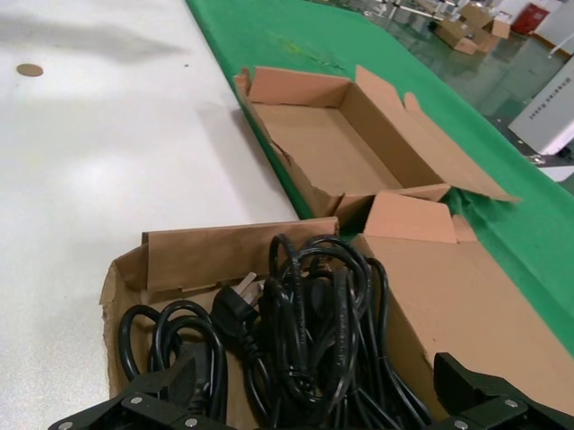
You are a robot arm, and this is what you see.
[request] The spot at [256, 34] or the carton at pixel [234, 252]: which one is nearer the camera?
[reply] The carton at pixel [234, 252].
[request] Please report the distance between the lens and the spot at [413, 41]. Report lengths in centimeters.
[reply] 398 cm.
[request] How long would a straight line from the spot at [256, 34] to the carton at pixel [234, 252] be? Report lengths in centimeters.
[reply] 54 cm.
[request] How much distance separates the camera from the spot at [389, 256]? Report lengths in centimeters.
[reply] 34 cm.
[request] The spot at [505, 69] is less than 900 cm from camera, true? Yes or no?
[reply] Yes.
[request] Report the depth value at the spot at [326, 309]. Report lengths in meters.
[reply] 0.26 m.
